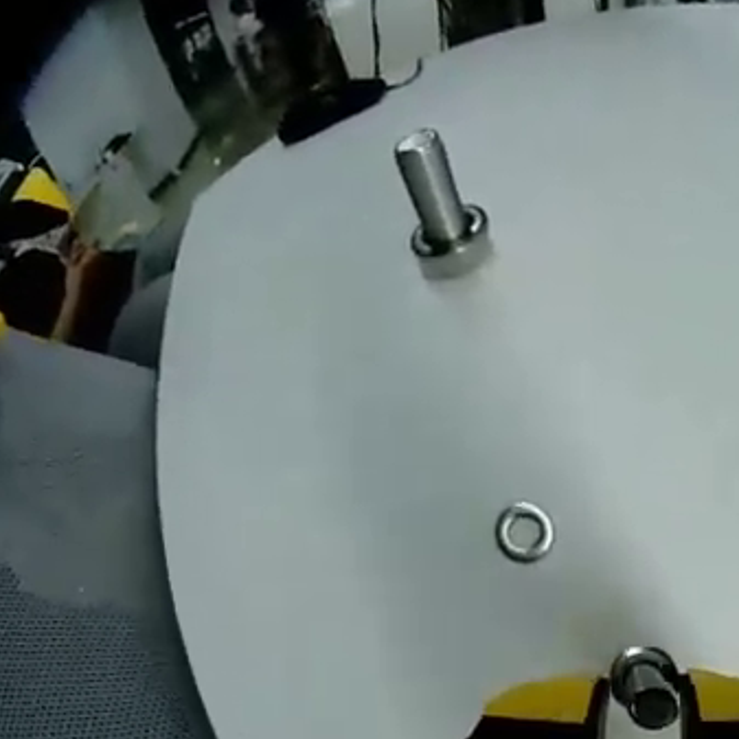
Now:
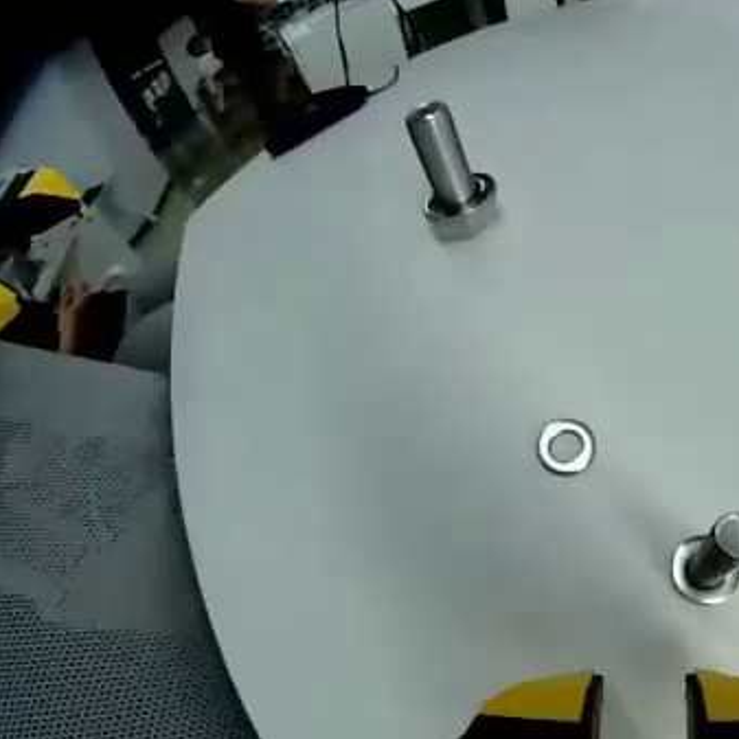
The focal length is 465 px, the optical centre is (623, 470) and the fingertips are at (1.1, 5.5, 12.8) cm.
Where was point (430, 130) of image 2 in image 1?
[420, 162]
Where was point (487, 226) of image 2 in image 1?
[478, 265]
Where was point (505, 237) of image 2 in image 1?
[496, 276]
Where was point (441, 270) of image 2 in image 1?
[427, 310]
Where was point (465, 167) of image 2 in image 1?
[457, 201]
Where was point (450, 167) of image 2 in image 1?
[440, 202]
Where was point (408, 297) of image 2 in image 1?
[389, 337]
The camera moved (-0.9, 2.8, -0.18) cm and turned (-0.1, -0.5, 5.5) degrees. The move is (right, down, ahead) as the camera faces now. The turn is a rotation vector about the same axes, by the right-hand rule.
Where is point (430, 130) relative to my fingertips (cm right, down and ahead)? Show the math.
Same point in image 1: (420, 162)
Lens distortion: too large to triangulate
Depth ~ 13.6 cm
Right of the camera ~ -7.7 cm
Down from the camera ~ -13.5 cm
From the fingertips = (right, down, depth) - fingertips = (-7.7, -13.5, 13.6) - (1.1, 5.5, 12.8) = (-8.8, -19.0, 0.8) cm
Would closing now pinch that exact spot? no
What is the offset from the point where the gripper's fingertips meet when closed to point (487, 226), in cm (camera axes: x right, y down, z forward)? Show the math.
Same point in image 1: (478, 265)
Lens distortion: too large to triangulate
Depth ~ 18.9 cm
Right of the camera ~ -6.3 cm
Down from the camera ~ -11.4 cm
From the fingertips = (right, down, depth) - fingertips = (-6.3, -11.4, 18.9) - (1.1, 5.5, 12.8) = (-7.4, -16.9, 6.1) cm
Would closing now pinch that exact spot? no
